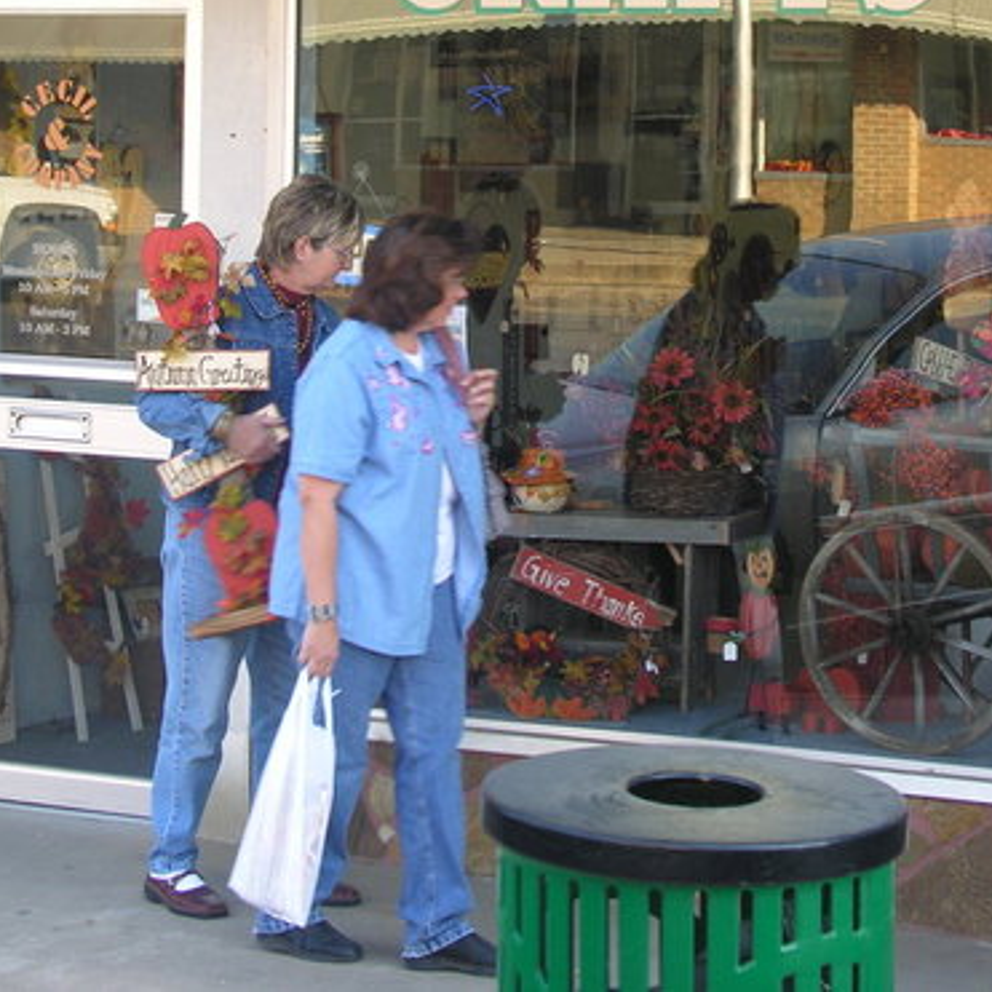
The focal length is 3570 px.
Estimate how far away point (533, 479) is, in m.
8.771
